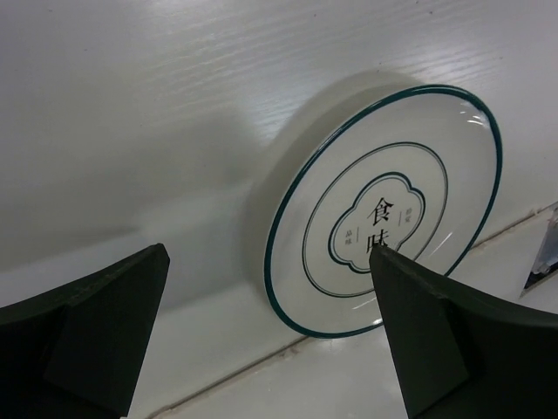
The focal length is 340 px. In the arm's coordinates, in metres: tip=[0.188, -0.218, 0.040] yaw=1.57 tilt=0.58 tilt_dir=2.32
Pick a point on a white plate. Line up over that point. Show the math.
White plate: pixel (404, 178)
Where the gripper would land: (238, 215)
Offset right in the image ~ 0.109 m
Offset up in the image ~ 0.002 m
Image right, in the arm's axes = (cos(yaw), sin(yaw)) = (cos(1.57), sin(1.57)) = (0.001, 1.000)
Image up, in the arm's axes = (-sin(yaw), cos(yaw)) = (-1.000, 0.001)
Move = offset right * image right + offset up * image up = 0.109 * (0.001, 1.000) + 0.002 * (-1.000, 0.001) = (-0.002, 0.109) m
New position = tip + move = (0.188, -0.218) + (-0.002, 0.109) = (0.186, -0.109) m
Length of the move = sqrt((-0.002)**2 + 0.109**2) = 0.109 m
Lined up to begin with (within 0.02 m)? 0.109 >= 0.02, so no
